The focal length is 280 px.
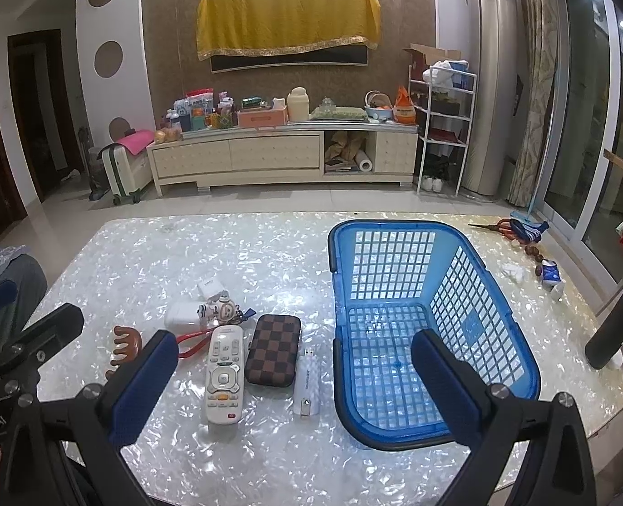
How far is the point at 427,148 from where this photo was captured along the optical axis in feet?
5.367

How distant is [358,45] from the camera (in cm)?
144.3

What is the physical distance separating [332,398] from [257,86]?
1.946 m

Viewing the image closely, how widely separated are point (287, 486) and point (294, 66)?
2032mm

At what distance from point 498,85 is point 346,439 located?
6.532 ft

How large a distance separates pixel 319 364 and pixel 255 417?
0.359ft

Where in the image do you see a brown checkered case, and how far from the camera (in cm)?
(274, 350), 34.5 cm

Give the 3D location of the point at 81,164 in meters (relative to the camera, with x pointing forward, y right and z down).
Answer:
(2.687, -3.101, -1.210)

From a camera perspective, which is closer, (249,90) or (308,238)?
(308,238)

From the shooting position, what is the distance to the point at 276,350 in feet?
1.133

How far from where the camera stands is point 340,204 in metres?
1.609

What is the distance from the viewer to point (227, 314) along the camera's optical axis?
0.386 m

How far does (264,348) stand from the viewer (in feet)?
1.138

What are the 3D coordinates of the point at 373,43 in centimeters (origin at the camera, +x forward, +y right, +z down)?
(142.2, 43.4, -136.8)

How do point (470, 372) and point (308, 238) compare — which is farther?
point (308, 238)

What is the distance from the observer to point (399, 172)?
1.733 metres

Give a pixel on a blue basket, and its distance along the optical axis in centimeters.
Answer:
(516,350), 18.5 centimeters

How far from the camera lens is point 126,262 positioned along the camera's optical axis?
1.679 ft

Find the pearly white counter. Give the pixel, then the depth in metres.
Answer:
(275, 464), 0.242 metres

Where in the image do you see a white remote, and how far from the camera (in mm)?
[224,375], 305 mm

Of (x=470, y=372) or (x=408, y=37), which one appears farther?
(x=408, y=37)
